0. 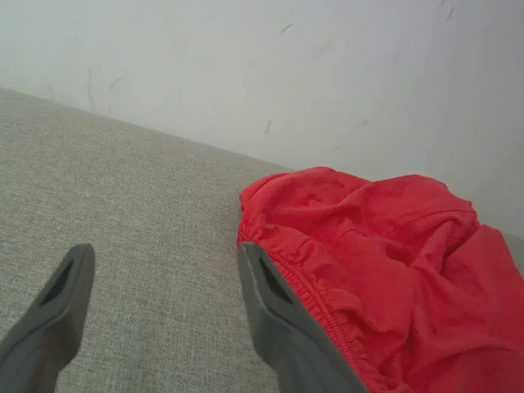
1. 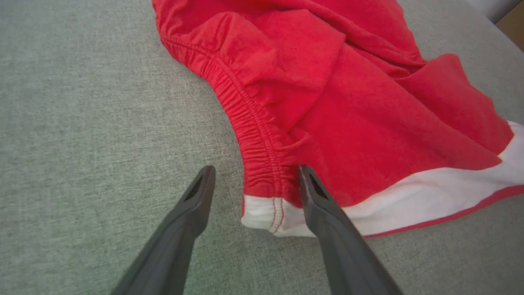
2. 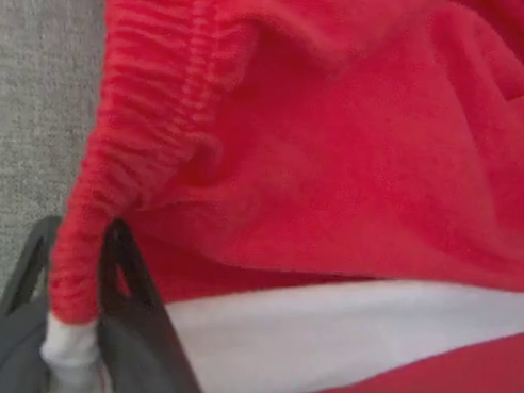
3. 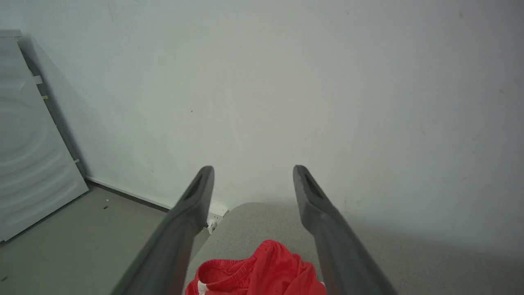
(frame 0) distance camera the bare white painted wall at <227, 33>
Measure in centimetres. 49.2 centimeters or so.
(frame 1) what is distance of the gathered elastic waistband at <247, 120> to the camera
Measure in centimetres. About 12.2 centimeters from the camera.
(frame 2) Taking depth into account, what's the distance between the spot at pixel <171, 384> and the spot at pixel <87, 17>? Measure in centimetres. roughly 10.7 centimeters
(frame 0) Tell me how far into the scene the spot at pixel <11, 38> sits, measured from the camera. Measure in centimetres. Somewhere near 46.3 centimeters.
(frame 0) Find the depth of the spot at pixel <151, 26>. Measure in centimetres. Roughly 47.7 centimeters.
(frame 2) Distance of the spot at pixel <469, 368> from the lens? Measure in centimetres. Maybe 17.8 centimeters.
